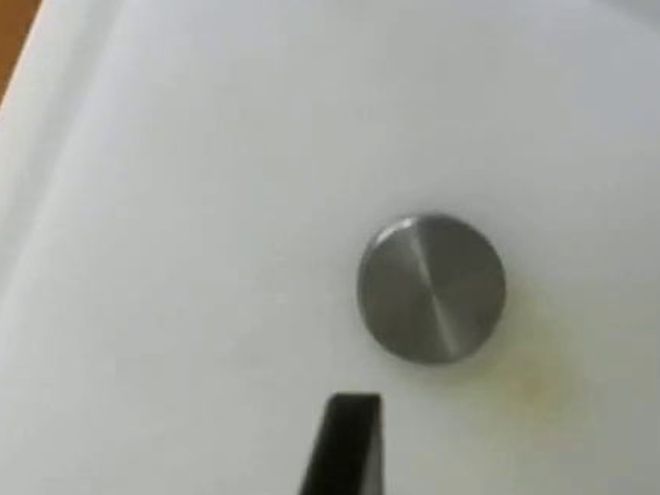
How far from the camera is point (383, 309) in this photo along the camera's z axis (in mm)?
336

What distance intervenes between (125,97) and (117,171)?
22mm

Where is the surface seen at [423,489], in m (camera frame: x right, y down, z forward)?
(0.030, 0.078, 0.356)

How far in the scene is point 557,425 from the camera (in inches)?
13.92

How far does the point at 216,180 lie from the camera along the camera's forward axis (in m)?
0.345

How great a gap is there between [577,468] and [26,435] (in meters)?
0.172

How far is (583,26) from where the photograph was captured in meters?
0.338

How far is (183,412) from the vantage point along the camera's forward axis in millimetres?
354

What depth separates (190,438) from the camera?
35.5cm

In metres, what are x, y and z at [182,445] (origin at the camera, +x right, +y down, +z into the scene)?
(-0.045, 0.062, 0.355)

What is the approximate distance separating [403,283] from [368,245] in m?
0.019

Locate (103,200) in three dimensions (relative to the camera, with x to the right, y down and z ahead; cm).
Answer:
(-6.6, -1.3, 34.6)

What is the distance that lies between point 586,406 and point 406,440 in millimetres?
59

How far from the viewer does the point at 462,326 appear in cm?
33.5

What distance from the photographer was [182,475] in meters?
0.356

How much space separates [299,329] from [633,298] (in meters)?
0.105

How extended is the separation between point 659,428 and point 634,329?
3.4 centimetres

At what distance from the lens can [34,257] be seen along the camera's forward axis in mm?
349
